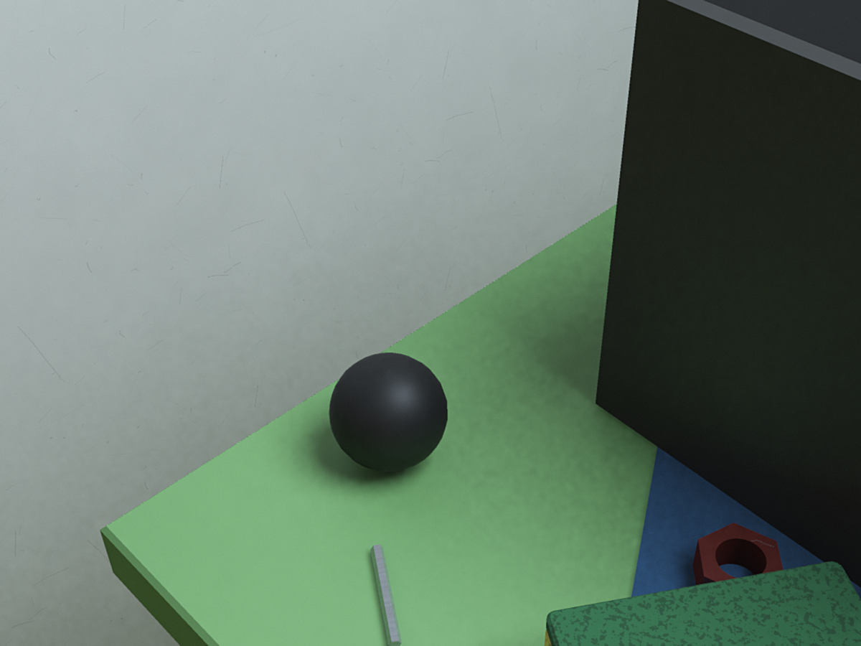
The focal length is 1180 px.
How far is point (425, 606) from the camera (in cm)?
38.6
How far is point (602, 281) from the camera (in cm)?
51.3
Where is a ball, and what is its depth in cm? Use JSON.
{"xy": [388, 412], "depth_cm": 40.3}
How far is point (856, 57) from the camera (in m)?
0.444
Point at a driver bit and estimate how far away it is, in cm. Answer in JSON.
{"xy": [385, 596], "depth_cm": 38.5}
